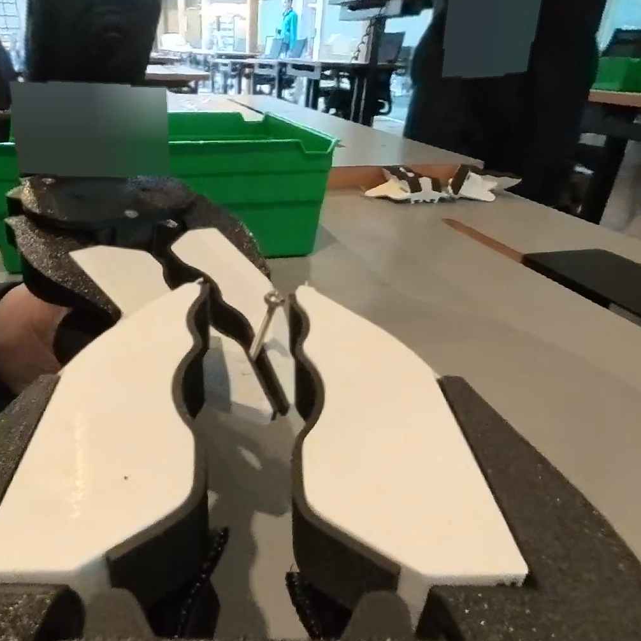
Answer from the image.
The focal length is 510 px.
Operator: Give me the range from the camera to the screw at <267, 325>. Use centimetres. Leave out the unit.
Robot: 15.3
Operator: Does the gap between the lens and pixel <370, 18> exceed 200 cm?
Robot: Yes.
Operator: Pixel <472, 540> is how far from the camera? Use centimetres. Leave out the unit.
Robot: 6.8
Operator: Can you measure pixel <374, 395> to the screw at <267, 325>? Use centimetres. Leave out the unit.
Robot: 6.8
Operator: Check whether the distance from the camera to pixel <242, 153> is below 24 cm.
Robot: No.
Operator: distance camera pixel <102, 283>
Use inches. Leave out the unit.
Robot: 6.5
